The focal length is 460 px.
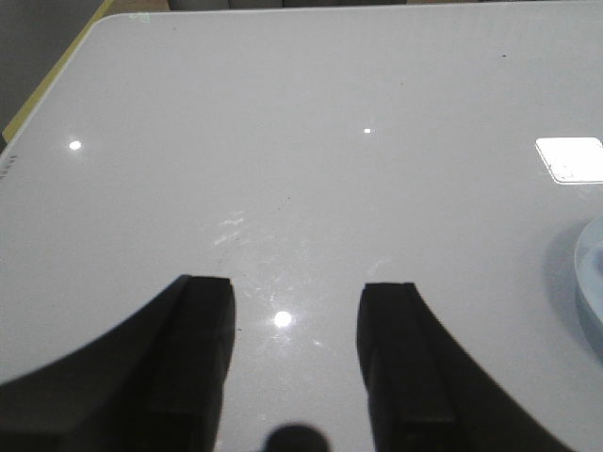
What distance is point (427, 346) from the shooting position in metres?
0.089

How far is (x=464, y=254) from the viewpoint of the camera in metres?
0.404

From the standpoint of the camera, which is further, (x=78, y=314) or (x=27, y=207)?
(x=27, y=207)

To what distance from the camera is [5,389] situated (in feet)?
0.223

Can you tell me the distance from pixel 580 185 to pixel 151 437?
0.492m

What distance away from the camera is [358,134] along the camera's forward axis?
532mm

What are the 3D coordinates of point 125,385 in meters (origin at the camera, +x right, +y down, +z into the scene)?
(-0.027, 0.028, 0.071)

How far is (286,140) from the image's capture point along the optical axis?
528mm

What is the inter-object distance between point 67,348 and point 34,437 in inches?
13.29

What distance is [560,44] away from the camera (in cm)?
66.5

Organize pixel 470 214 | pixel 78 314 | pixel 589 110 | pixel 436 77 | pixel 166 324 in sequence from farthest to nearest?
pixel 436 77
pixel 589 110
pixel 470 214
pixel 78 314
pixel 166 324

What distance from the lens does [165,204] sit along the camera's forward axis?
45.9cm

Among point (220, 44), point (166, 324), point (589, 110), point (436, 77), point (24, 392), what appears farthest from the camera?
point (220, 44)

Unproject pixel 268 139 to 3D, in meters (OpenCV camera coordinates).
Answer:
(-0.038, -0.075, 0.530)

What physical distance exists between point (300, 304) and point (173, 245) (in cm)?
13.2

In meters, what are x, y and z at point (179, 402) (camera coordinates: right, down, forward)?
(-0.020, 0.032, 0.076)

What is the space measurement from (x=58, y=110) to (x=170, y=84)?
0.460 feet

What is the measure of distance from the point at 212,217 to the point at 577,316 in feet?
1.046

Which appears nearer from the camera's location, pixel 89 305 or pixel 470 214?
pixel 89 305

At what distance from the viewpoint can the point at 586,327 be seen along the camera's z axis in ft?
1.145

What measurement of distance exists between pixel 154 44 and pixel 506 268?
1.921 feet

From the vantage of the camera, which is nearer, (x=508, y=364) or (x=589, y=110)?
(x=508, y=364)

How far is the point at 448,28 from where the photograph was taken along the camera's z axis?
0.711m
